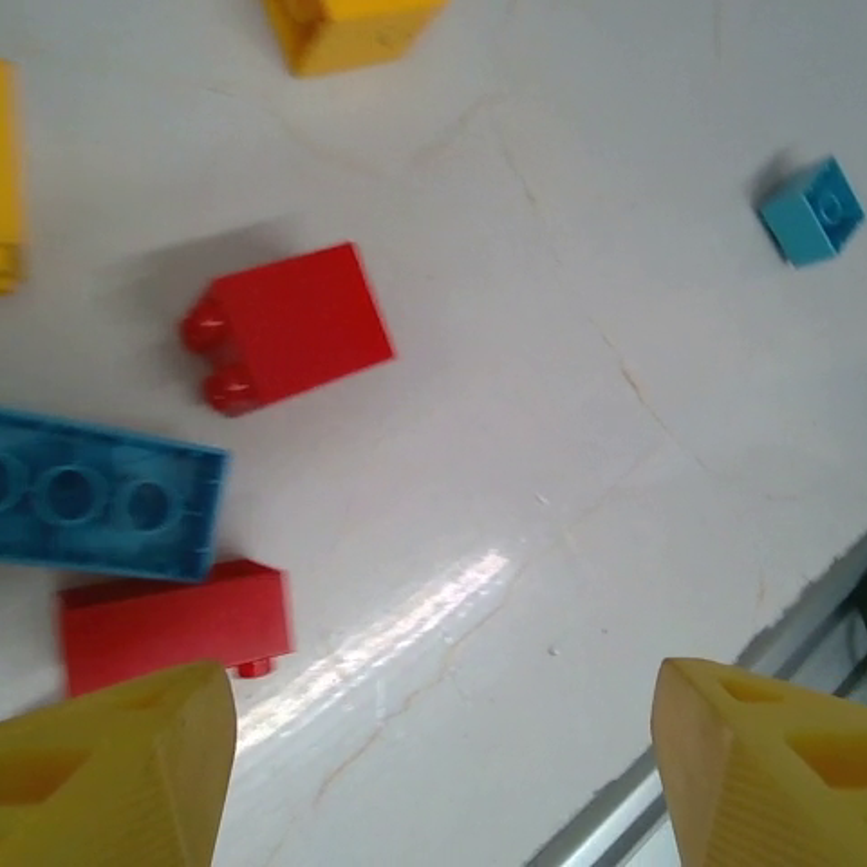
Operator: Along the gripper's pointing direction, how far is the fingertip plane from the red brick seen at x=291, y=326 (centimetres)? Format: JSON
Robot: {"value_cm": 9.4}
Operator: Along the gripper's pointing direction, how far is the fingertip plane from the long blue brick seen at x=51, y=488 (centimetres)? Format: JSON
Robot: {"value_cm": 6.4}
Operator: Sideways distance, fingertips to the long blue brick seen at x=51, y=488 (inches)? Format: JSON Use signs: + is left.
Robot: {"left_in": 3.3}
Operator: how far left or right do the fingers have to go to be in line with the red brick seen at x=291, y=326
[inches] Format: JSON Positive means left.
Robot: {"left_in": 1.4}
